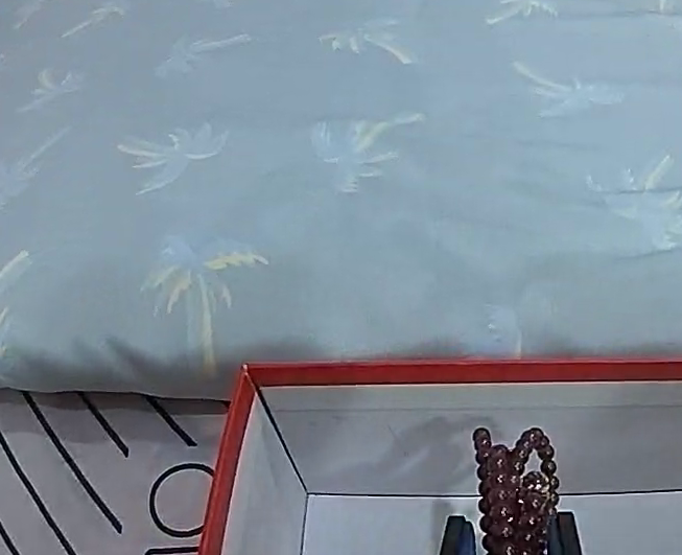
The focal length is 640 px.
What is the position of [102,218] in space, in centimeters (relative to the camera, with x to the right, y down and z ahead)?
(-9.1, -2.4, 23.3)

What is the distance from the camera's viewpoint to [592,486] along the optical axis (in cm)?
16.5

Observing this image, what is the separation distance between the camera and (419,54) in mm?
288

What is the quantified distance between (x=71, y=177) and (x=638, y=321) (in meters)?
0.23

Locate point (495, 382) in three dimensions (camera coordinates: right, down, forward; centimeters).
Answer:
(3.4, 2.3, 13.7)

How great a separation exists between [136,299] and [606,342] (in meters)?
0.15

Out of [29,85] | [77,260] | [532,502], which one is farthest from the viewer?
[29,85]

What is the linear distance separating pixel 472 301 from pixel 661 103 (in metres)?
0.14

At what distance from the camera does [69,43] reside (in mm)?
359

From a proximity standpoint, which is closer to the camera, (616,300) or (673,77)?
(616,300)

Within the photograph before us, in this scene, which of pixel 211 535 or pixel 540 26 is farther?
pixel 540 26

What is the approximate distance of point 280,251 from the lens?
0.21 m

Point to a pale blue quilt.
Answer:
(508, 106)

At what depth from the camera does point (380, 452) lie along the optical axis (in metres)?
0.16

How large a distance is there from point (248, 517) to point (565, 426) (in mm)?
79

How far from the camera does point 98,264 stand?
0.22 m

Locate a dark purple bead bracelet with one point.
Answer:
(513,514)

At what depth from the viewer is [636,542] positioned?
0.16 metres

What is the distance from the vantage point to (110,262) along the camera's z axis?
0.22 meters
